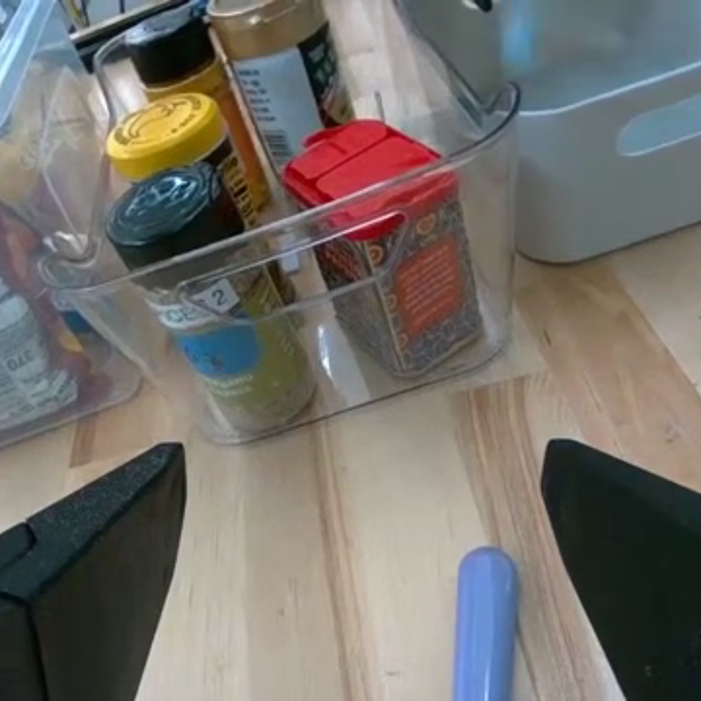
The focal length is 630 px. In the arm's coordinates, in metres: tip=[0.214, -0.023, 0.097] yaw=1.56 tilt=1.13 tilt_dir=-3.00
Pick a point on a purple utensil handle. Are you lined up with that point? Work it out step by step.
Purple utensil handle: pixel (487, 614)
Spot straight below the gripper: (453, 663)
Gap right in the image ≈ 0.012 m
Gap up in the image ≈ 0.012 m
Image right, in the arm's axes = (cos(yaw), sin(yaw)) = (cos(1.56), sin(1.56)) = (0.011, 1.000)
Image up, in the arm's axes = (-sin(yaw), cos(yaw)) = (-1.000, 0.011)
Move = gap right × image right + gap up × image up = 0.012 × (0.011, 1.000) + 0.012 × (-1.000, 0.011) = (-0.012, 0.012) m
Goal = tip + move = (0.214, -0.023) + (-0.012, 0.012) = (0.202, -0.011) m
Length of the move = √((-0.012)² + 0.012²) = 0.017 m
Lined up (within 0.02 m)? 0.017 < 0.02, so yes
